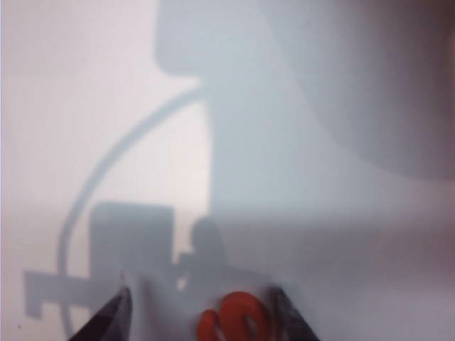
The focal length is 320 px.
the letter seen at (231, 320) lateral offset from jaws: Right: 1cm.
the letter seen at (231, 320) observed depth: 10cm.
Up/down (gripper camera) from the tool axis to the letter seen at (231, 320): Down.
